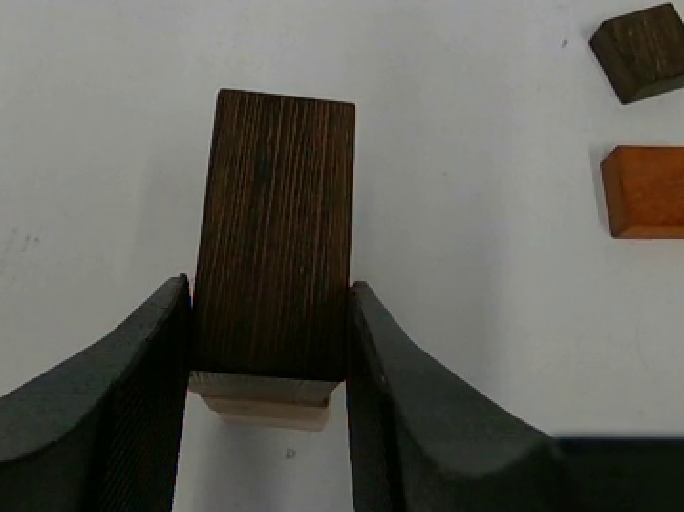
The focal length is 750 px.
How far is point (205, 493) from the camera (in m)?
0.229
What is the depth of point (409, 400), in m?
0.087
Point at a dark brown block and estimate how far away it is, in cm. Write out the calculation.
Pixel: (646, 50)
Edge pixels: (628, 15), (666, 90)
Size in pixels = sqrt((666 - 628)^2 + (90 - 15)^2) = 84 px
Physical size: about 3.1 cm
Depth = focal length * physical size / size in pixels = 750 * 3.1 / 84 = 27.7 cm
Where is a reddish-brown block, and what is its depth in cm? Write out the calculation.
Pixel: (654, 186)
Edge pixels: (657, 148), (657, 237)
Size in pixels = 237 - 148 = 89 px
Physical size: about 3.1 cm
Depth = focal length * physical size / size in pixels = 750 * 3.1 / 89 = 26.1 cm
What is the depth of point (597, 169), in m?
0.271
